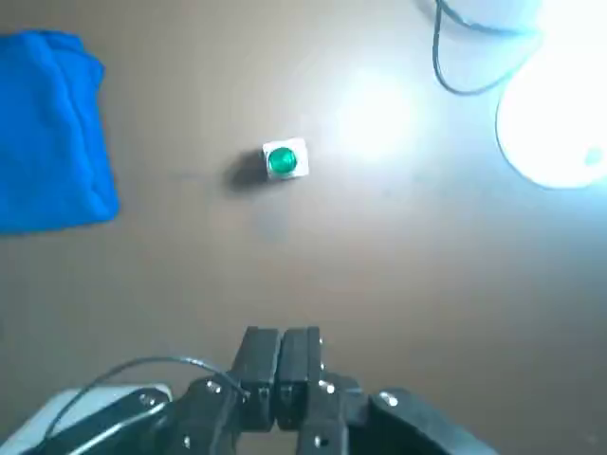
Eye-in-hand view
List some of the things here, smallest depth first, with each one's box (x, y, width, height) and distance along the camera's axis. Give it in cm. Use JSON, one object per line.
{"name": "white cube", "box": [263, 138, 46, 41], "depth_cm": 29.4}
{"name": "blue folded cloth", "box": [0, 31, 119, 202], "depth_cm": 34.7}
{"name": "bright white lamp", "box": [496, 2, 111, 186], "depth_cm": 35.1}

